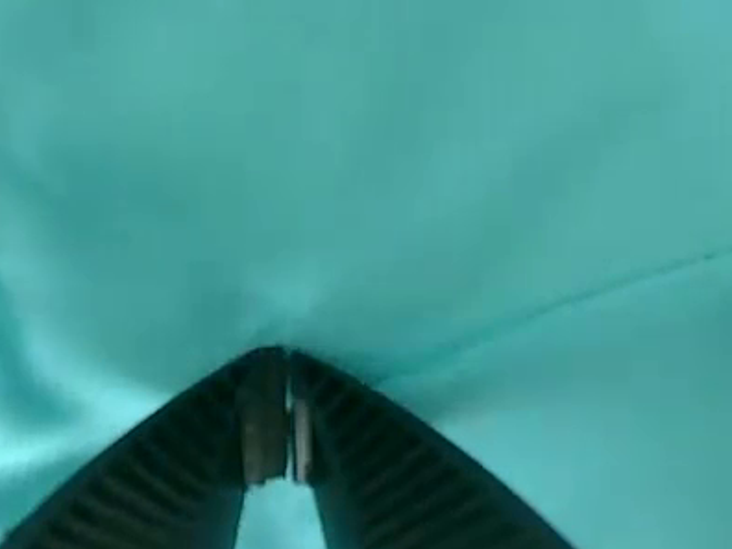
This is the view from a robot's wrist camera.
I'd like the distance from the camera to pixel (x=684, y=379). approximately 13 cm
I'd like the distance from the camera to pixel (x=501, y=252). approximately 12 cm
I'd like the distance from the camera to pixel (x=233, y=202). approximately 12 cm
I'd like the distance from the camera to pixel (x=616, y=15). approximately 11 cm
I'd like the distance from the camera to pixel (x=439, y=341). approximately 13 cm
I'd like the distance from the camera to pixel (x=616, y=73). approximately 11 cm
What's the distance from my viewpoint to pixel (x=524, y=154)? approximately 12 cm
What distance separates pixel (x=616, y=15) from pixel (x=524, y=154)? approximately 2 cm
